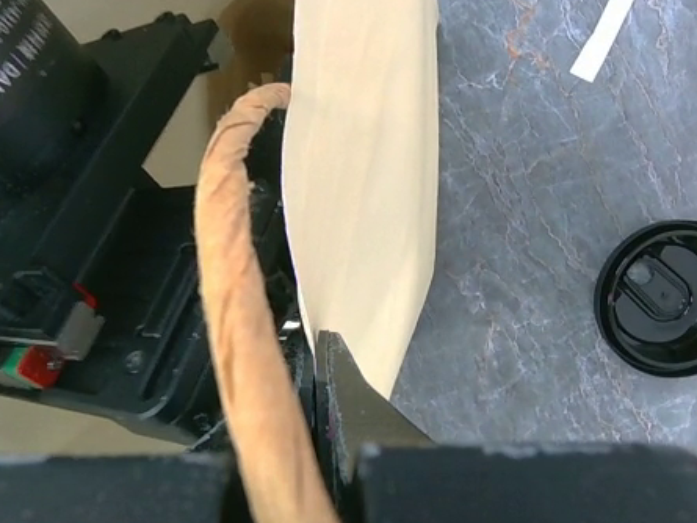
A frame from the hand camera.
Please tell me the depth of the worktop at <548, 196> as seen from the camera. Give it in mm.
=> approximately 367 millimeters
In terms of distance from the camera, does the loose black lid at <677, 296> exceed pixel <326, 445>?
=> yes
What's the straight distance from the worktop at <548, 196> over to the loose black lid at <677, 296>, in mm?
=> approximately 94 millimeters
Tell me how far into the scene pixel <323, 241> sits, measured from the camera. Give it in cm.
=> approximately 14.6 centimeters
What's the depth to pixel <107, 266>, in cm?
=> approximately 13.7 centimeters
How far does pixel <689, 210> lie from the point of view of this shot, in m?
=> approximately 0.363 meters
